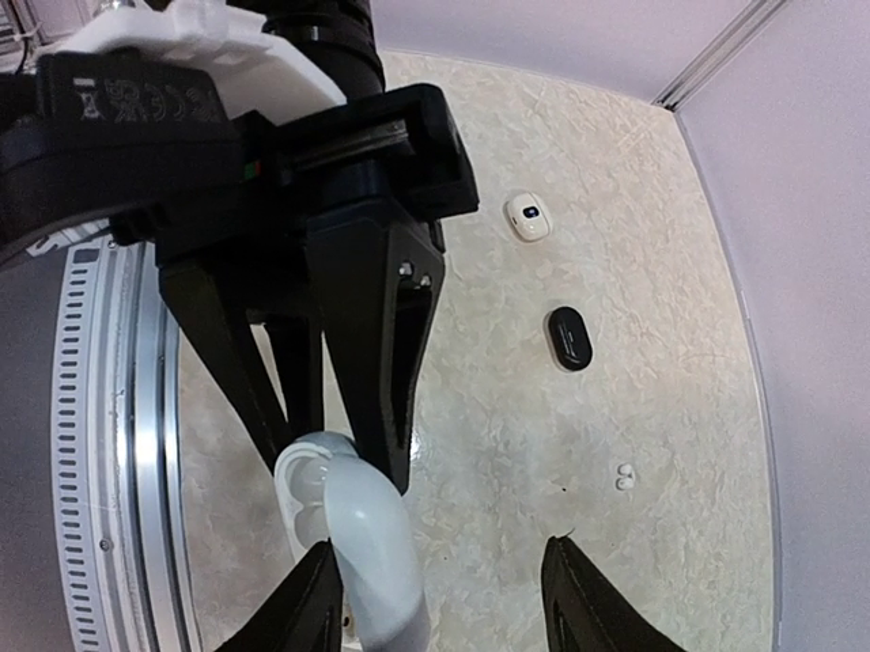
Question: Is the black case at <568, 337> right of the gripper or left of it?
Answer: Right.

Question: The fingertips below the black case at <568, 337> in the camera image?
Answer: Yes.

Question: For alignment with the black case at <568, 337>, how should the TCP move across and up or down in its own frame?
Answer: 5.2 in right; 4.5 in down.

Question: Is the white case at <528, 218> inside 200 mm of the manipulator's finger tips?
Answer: No.

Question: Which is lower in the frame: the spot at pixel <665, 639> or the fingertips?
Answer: The spot at pixel <665, 639>.

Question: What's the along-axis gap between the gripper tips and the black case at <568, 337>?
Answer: About 13.5 in.

